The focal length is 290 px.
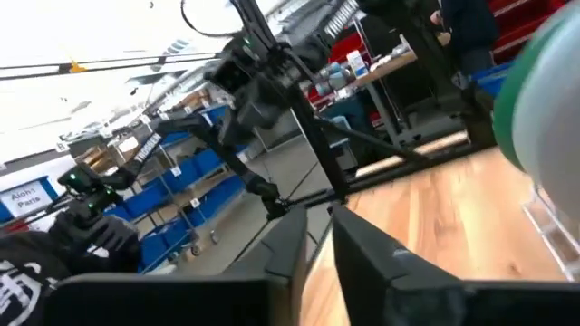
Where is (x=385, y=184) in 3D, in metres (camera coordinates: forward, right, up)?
(0.734, 0.237, -0.050)

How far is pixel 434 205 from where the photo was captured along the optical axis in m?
0.543

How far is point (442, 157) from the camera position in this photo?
2.230 ft

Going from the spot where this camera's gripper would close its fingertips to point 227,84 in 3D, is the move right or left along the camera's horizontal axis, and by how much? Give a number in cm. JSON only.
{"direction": "left", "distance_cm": 10.3}

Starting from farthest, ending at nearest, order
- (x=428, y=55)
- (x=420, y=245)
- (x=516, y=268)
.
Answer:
(x=428, y=55) → (x=420, y=245) → (x=516, y=268)

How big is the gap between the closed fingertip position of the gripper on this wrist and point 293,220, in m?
0.023

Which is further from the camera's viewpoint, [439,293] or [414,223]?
[414,223]

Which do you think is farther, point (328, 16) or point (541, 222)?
point (328, 16)

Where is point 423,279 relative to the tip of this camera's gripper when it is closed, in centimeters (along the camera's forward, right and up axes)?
(-5.4, 1.5, -0.3)

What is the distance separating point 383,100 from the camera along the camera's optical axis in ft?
8.556

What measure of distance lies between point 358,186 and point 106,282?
0.780 metres

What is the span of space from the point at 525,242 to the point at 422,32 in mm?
428

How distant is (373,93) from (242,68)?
7.168 feet

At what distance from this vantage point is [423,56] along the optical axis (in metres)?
0.607

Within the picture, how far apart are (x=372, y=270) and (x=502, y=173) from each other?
58.5 cm

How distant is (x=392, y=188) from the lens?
69.3 centimetres

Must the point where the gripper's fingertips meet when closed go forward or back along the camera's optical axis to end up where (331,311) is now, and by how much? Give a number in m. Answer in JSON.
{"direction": "forward", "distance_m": 0.317}

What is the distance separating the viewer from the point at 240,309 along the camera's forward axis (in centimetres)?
3.3

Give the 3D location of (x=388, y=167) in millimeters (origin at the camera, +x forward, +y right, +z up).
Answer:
(796, 264, -8)

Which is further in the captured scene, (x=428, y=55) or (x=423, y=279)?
(x=428, y=55)

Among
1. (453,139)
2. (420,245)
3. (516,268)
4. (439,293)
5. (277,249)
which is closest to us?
(439,293)

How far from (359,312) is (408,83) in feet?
11.242

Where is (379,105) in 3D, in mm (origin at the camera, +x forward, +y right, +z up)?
(2451, 737, 492)

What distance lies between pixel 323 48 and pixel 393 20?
0.650 ft

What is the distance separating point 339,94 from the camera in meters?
2.496

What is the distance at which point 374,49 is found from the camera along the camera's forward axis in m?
3.424

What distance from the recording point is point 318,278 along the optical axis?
0.518 metres
